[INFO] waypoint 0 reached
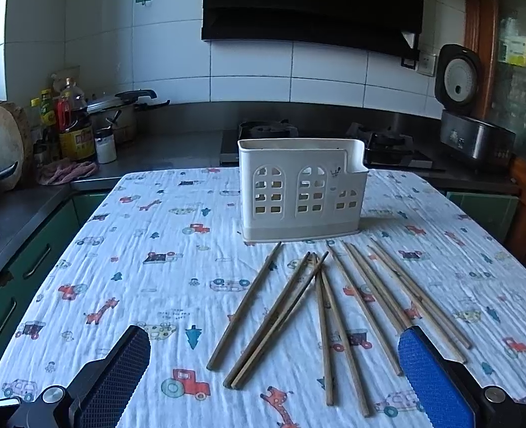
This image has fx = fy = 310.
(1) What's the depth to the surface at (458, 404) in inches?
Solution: 2.3
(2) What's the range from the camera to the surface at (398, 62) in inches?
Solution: 46.3
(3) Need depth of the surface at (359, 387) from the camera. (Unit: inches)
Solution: 9.4
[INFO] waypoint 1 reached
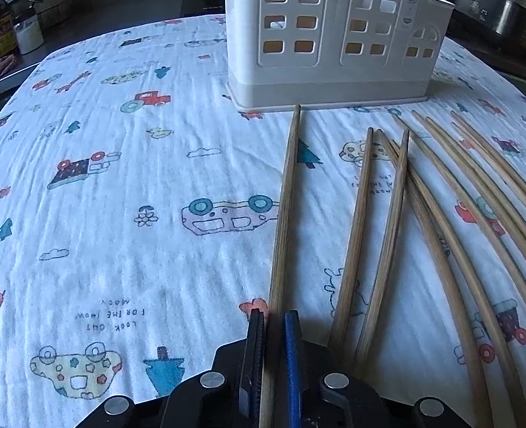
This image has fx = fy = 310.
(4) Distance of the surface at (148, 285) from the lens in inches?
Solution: 5.4
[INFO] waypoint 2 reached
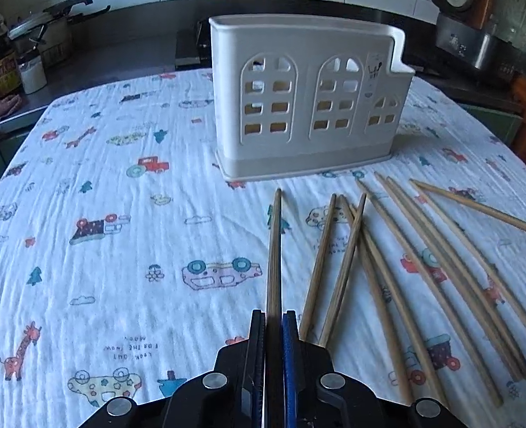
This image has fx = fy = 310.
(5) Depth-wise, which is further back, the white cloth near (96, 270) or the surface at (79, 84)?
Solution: surface at (79, 84)
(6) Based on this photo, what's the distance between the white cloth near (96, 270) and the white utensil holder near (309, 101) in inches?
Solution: 8.6
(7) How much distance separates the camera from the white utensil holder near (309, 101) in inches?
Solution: 9.7
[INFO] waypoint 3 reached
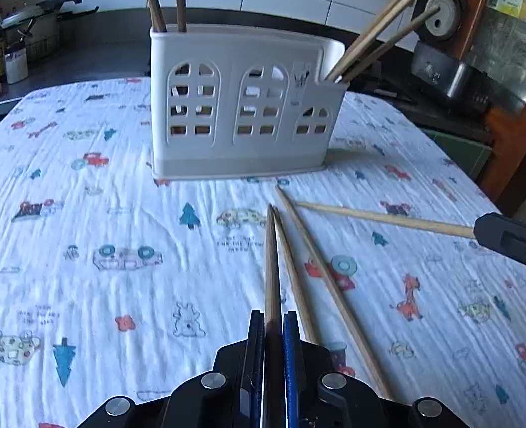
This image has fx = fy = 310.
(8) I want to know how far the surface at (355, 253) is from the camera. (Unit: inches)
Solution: 10.2
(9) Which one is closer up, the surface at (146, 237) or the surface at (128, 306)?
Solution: surface at (128, 306)
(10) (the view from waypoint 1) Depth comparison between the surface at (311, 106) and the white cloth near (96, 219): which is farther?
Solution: surface at (311, 106)
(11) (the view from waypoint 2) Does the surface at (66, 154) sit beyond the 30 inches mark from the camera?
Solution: No.
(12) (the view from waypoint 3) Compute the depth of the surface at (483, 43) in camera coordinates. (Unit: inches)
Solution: 35.6
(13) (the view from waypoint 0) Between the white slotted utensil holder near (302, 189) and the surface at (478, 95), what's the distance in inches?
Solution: 50.0
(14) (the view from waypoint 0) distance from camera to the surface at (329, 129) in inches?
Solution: 50.5
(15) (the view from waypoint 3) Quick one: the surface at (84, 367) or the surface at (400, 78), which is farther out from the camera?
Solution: surface at (400, 78)
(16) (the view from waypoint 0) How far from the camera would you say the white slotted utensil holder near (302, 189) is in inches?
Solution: 17.2
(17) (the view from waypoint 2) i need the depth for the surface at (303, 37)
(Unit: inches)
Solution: 8.0
